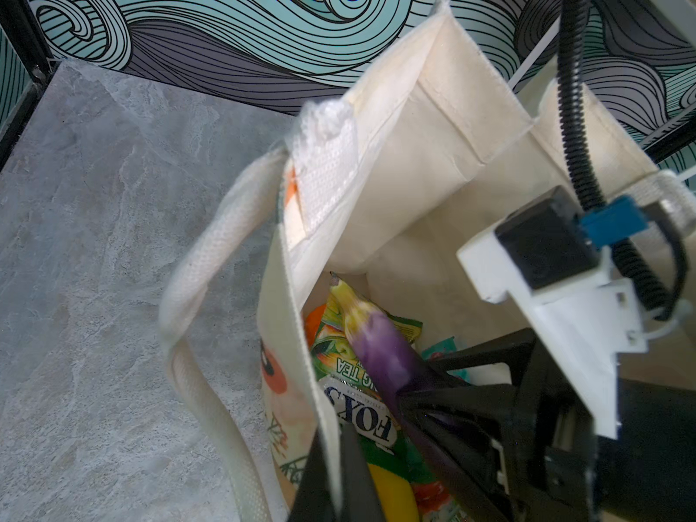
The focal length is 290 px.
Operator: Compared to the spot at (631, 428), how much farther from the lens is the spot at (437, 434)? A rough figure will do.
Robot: By about 43 millimeters.
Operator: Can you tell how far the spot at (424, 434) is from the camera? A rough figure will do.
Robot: Approximately 175 millimeters.
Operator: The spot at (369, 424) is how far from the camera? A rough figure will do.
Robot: Around 255 millimeters.
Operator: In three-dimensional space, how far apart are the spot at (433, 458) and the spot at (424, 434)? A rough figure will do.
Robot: 12 millimeters
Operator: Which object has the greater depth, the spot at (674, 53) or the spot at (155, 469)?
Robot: The spot at (674, 53), I'd say.
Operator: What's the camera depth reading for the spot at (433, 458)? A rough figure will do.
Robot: Looks like 169 millimeters.
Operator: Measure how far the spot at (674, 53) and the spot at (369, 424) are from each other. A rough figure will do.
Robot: Roughly 781 millimeters.
